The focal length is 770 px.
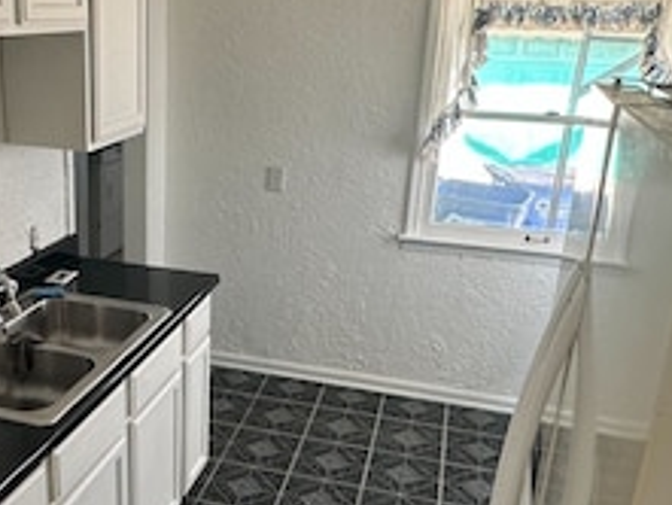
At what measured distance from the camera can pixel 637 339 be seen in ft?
2.38

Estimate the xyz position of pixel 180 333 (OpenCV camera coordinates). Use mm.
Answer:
(-522, 264, 2456)

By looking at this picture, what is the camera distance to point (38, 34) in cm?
208

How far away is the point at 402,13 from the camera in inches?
134

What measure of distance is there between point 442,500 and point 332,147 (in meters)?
1.60

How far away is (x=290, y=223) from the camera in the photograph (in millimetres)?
3735

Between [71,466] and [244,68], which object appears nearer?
[71,466]

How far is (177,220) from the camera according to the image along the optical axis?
3.80 metres

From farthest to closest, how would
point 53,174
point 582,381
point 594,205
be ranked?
point 53,174
point 594,205
point 582,381

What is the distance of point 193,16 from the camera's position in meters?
3.51

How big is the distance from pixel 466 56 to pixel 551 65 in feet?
1.16

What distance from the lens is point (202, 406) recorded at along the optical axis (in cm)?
277

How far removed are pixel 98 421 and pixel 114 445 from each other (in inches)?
6.2

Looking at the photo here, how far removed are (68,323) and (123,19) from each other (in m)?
1.00

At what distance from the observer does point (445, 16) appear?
3.37 m

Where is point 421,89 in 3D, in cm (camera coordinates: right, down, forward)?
(33, -71, 349)

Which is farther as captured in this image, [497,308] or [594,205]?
[497,308]

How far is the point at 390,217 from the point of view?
3.66 m

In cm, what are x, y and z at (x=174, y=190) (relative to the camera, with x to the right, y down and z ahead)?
(-83, -31, 376)

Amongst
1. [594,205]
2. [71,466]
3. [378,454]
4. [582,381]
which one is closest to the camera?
[582,381]

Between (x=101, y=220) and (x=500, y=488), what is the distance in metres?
2.41

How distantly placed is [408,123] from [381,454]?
145 centimetres

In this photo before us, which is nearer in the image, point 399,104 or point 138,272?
point 138,272
